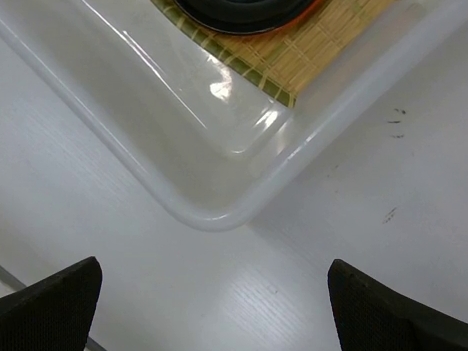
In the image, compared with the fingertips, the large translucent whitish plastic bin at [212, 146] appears higher.
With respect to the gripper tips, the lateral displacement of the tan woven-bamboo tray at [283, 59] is 5.0 cm right.
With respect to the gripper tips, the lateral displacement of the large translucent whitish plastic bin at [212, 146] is 1.2 cm left.
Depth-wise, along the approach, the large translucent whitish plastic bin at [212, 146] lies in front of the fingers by 21.8 cm.
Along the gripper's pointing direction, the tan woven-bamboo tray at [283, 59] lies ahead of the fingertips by 23.1 cm.
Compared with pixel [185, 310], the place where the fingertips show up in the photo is higher.
